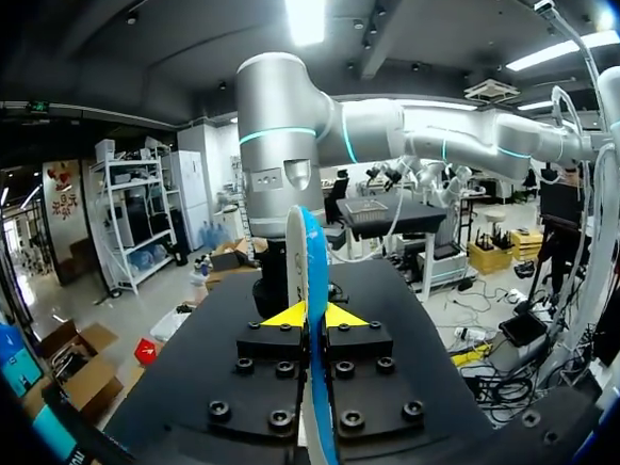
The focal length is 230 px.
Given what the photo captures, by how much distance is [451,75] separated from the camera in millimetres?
3503

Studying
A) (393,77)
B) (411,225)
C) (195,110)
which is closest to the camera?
(411,225)

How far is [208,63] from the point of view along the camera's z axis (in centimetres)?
291.0

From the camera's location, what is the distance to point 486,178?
422.8 cm

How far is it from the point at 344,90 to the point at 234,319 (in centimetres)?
475.0

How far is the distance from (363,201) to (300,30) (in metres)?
1.736

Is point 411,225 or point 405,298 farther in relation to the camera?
point 411,225

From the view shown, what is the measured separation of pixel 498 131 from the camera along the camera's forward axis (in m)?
0.382

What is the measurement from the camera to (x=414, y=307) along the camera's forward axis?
52.9cm

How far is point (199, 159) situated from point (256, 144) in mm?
4847

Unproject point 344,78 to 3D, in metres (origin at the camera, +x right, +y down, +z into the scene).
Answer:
(0.709, -3.220, 3.884)

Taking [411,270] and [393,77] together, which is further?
[393,77]

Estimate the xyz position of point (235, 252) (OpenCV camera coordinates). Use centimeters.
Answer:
(-52.5, 14.3, 153.7)

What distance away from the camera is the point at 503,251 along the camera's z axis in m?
1.667

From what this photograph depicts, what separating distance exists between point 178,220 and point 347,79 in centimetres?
436.8

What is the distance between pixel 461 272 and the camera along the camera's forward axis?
168.7cm

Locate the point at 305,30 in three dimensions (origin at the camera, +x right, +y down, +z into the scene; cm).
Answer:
(-6.2, -184.4, 144.4)

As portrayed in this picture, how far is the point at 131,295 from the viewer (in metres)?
2.232

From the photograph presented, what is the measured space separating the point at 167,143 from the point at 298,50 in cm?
352.1

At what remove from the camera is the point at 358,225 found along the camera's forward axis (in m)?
1.431

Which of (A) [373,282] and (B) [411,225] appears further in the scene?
(B) [411,225]

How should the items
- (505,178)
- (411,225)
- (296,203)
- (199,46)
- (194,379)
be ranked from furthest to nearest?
(199,46)
(411,225)
(505,178)
(194,379)
(296,203)

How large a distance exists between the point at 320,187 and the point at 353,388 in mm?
224
